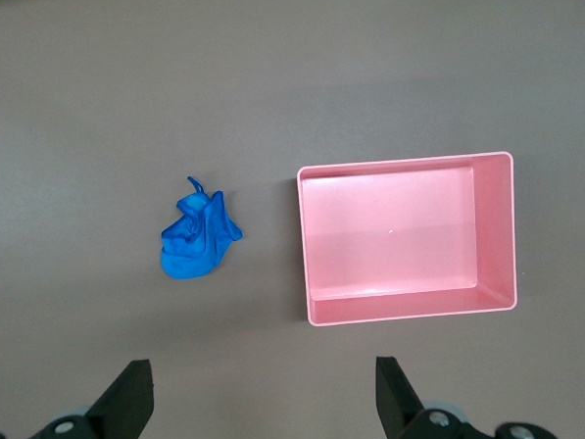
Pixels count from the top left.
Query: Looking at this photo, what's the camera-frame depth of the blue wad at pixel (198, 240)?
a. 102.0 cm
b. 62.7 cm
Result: b
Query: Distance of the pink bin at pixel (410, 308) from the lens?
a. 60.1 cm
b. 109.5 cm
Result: a
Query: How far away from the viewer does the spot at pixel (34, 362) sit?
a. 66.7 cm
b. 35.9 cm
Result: a
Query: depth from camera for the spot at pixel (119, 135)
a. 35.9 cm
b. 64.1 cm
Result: b
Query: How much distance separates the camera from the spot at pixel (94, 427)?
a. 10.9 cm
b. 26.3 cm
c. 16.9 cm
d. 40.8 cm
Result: a
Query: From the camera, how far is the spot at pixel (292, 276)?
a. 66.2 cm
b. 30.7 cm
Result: a
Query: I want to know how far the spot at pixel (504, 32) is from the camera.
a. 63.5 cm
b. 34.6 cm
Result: a
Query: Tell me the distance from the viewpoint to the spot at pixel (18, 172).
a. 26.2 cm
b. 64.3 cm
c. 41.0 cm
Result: b
